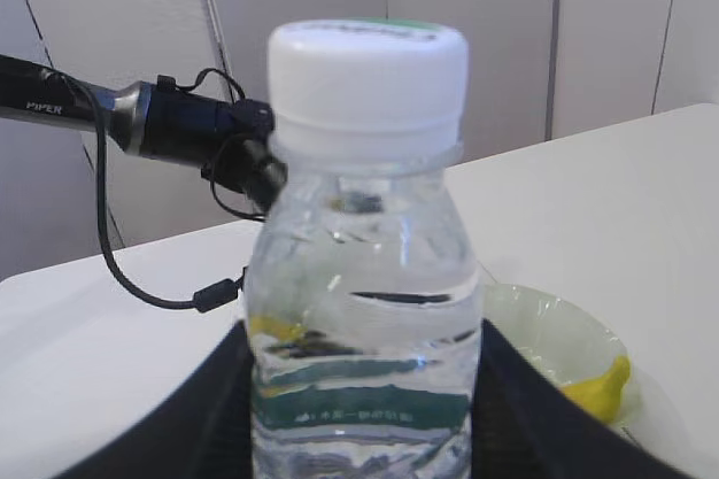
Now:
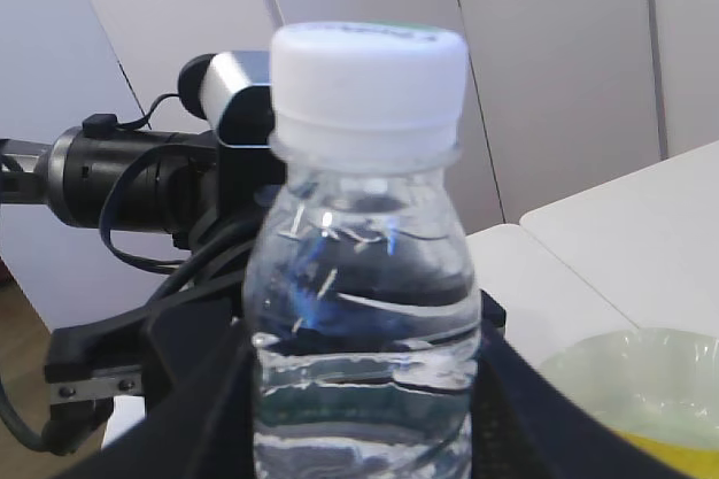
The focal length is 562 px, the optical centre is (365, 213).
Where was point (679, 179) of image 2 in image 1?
[556, 160]
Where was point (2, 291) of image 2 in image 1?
out of view
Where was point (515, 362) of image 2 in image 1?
on the gripper
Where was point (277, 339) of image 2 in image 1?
moved
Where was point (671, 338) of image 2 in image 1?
[522, 294]
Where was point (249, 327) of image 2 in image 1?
on the gripper
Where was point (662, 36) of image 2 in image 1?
[566, 25]
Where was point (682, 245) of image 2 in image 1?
[547, 217]
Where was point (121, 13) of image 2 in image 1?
out of view
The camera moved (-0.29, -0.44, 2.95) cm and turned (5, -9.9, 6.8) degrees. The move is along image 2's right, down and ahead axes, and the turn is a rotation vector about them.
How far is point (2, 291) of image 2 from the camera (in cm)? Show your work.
Match in image 1: out of view, so can't triangulate
Estimated depth ≈ 300.4 cm
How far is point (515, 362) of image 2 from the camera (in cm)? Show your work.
Match in image 1: it moves with the camera, so can't triangulate
Estimated depth ≈ 9.4 cm
